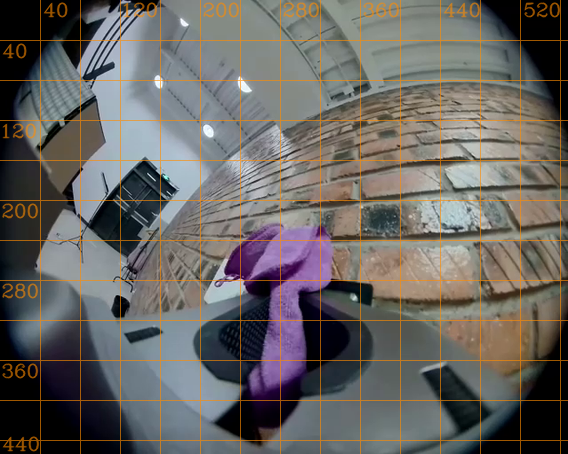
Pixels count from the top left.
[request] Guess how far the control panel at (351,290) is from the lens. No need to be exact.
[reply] That's 100 millimeters.
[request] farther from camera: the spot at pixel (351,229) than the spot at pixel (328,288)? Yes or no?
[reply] yes
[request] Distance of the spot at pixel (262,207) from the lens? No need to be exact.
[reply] Maybe 312 millimeters.
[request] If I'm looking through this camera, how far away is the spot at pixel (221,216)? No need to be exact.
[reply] Somewhere near 459 millimeters.
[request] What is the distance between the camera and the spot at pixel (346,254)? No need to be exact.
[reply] About 134 millimeters.
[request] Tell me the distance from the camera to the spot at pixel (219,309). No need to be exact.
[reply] It's 62 millimeters away.
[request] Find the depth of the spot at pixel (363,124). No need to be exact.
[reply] Maybe 302 millimeters.
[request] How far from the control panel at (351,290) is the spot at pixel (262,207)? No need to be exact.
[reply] Roughly 256 millimeters.
